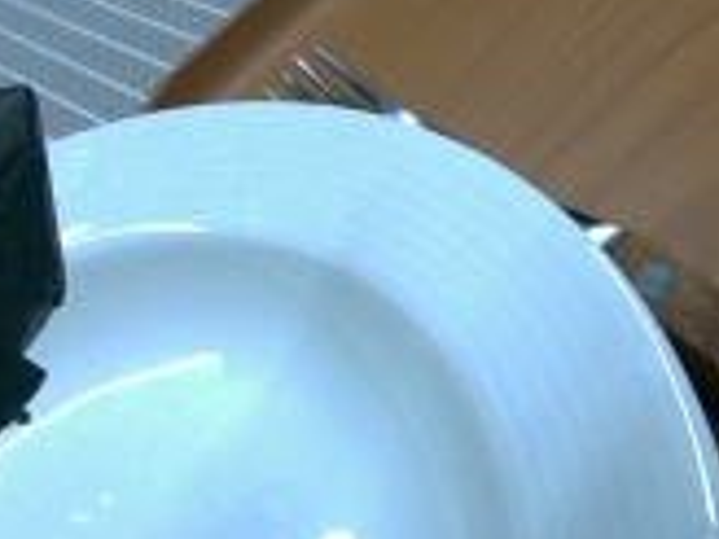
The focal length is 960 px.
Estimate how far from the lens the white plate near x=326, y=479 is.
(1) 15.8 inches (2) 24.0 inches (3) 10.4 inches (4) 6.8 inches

(4)

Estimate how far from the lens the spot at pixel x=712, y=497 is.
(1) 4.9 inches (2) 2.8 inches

(1)

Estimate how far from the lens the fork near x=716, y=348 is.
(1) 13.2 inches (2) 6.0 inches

(2)

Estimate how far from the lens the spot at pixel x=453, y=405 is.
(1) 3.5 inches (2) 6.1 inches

(2)

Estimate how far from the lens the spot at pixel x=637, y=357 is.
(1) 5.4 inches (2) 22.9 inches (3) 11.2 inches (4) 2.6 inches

(1)

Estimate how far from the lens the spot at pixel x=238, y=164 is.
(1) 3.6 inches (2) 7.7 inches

(2)

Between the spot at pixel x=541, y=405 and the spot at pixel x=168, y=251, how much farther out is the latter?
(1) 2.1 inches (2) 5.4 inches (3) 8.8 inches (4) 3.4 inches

(1)

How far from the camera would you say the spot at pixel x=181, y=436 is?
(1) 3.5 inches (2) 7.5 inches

(2)

